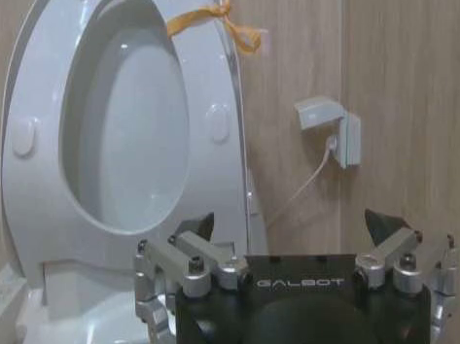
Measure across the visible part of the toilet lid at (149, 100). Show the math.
Physical size ≈ 37.1 cm
Edges: (3, 112), (239, 94)
Apparent size = √((239 - 3)² + (112 - 94)²) = 237 px
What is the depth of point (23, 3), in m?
0.770
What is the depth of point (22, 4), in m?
0.770
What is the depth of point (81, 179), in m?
0.506
